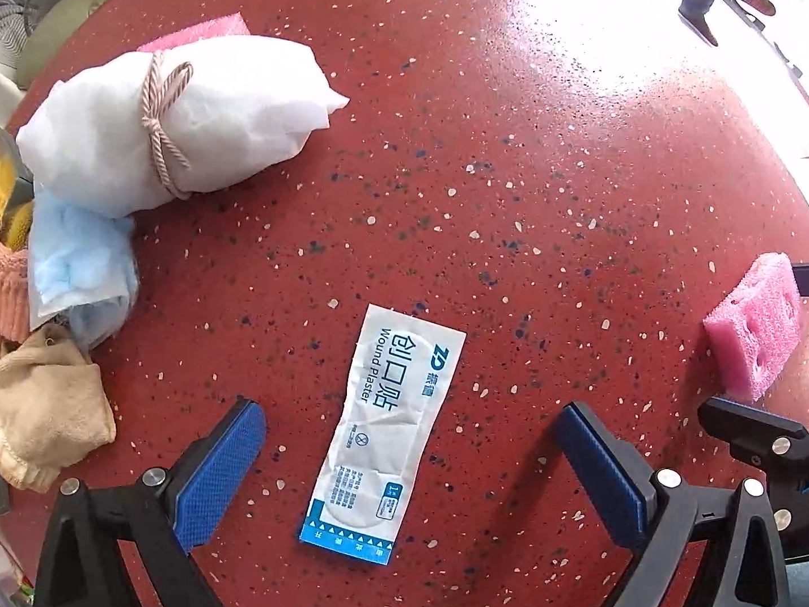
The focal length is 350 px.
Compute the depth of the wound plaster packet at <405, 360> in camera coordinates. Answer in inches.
4.9 in
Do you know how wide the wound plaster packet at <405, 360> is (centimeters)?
3.3 cm
